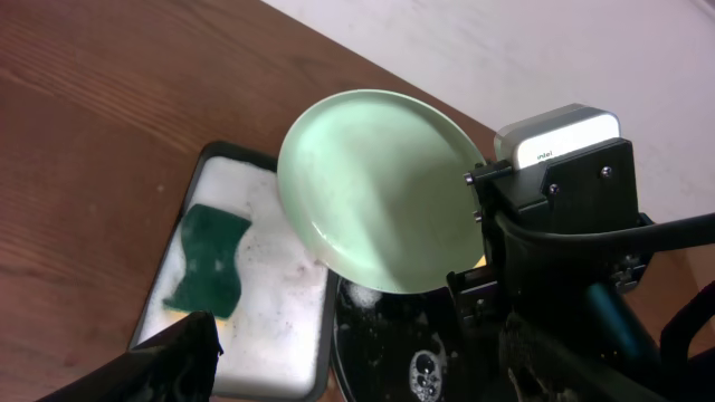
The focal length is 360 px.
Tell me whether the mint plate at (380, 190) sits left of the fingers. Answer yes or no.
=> No
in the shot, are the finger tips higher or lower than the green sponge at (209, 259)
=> Lower
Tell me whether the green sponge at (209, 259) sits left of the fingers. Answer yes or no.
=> Yes
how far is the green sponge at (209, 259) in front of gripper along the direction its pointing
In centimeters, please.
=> 24.2cm
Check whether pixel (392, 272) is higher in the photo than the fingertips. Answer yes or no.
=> Yes
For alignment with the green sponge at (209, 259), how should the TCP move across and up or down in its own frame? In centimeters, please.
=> 15.7cm left, 14.9cm down
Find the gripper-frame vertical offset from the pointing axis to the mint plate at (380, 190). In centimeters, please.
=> 4.9cm down
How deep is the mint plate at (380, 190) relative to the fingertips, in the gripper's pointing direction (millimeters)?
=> 197mm
